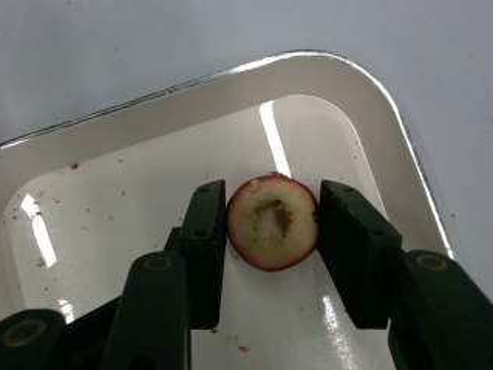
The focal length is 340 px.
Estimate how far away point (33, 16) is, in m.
0.130
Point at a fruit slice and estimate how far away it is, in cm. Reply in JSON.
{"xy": [272, 203], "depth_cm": 8.5}
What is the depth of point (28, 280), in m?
0.117
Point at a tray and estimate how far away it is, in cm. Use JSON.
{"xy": [65, 203], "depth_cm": 12.0}
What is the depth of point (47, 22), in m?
0.129
